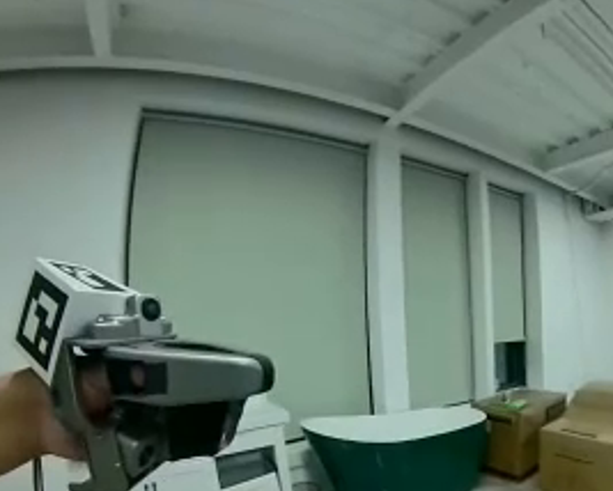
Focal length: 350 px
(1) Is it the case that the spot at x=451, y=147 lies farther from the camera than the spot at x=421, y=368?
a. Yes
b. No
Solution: a
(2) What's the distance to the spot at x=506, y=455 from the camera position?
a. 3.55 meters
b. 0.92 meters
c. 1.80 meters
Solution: c
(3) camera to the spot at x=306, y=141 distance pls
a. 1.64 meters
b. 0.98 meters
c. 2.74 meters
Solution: c
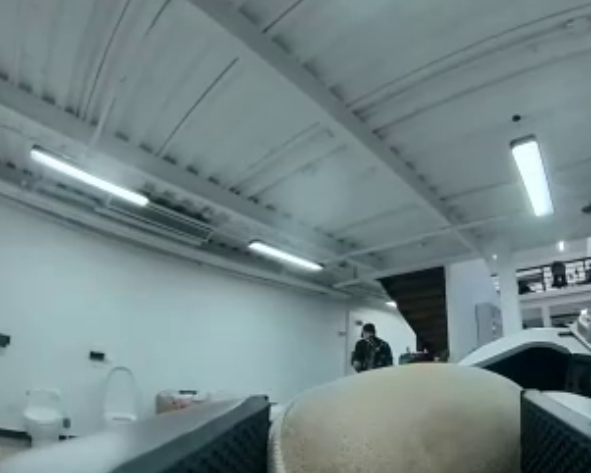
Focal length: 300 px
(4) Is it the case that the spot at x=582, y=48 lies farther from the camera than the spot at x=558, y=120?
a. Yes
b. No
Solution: b
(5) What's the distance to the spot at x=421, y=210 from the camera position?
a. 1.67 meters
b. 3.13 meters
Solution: b
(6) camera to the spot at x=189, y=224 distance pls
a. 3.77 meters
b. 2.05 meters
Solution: a
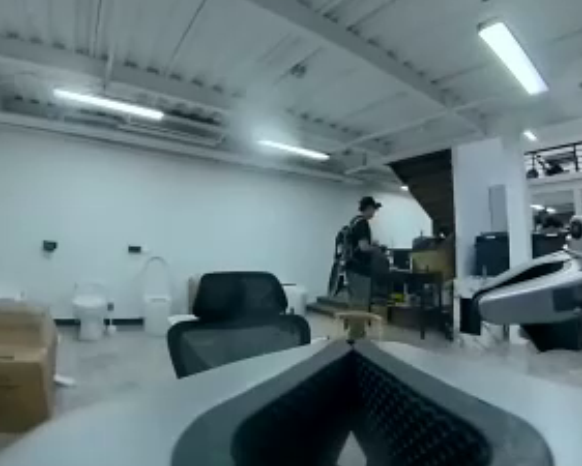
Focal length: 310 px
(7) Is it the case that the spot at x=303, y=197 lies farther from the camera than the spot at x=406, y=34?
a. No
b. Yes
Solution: b
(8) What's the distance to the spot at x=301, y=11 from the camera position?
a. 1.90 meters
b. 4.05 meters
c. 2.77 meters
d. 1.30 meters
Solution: a
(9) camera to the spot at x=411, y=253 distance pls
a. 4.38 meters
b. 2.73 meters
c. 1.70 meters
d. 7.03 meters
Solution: a
